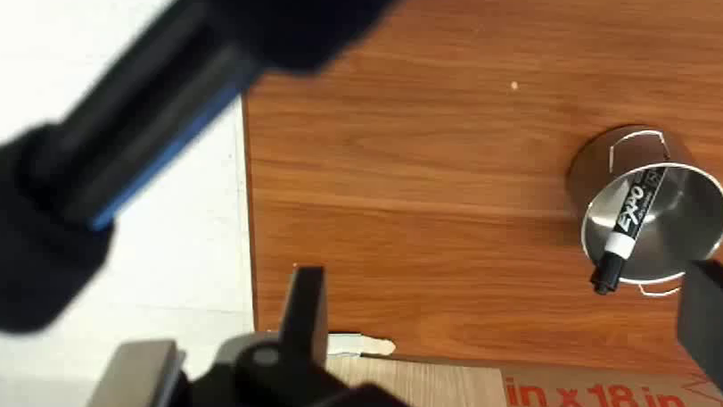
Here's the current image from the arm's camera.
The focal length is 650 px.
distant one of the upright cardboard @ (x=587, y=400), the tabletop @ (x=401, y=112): the upright cardboard
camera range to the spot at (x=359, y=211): 52.9 cm
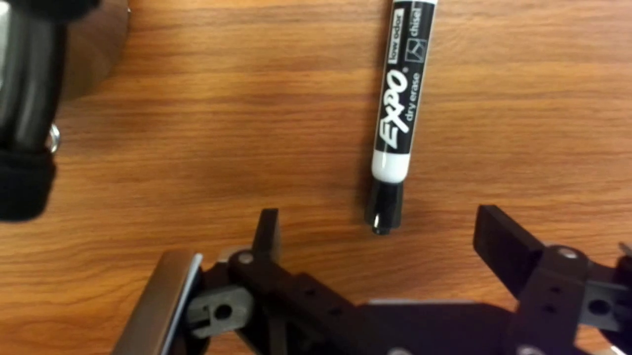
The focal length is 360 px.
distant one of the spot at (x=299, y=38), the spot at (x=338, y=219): the spot at (x=338, y=219)
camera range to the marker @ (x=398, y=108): 17.8 cm
